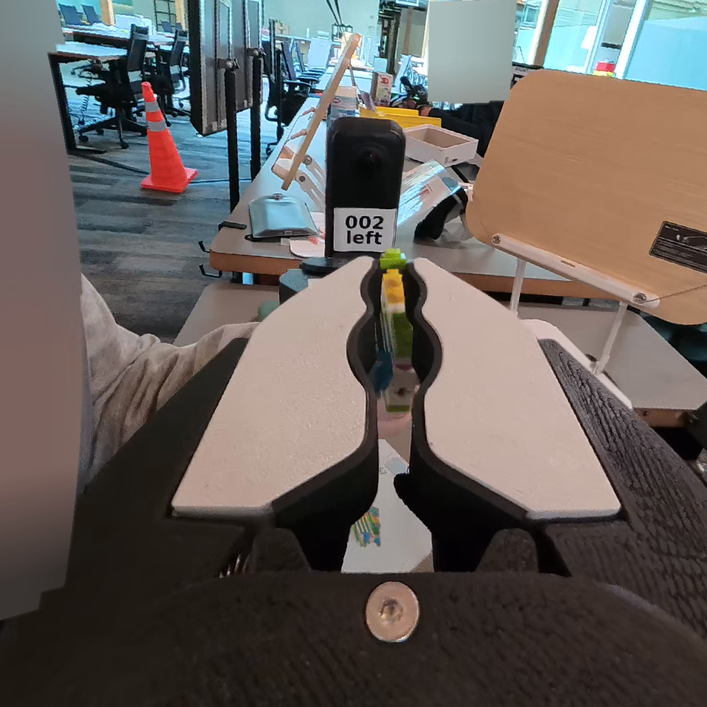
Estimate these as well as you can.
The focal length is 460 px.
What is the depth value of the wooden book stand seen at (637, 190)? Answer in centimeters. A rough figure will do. About 47 centimeters.
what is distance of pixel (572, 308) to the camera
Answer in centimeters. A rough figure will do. About 79 centimeters.
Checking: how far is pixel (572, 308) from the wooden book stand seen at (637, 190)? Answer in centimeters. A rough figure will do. About 35 centimeters.
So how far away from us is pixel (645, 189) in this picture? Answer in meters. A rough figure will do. About 0.47 meters.
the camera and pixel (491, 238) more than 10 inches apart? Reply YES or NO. YES.
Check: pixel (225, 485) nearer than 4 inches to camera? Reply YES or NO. YES.
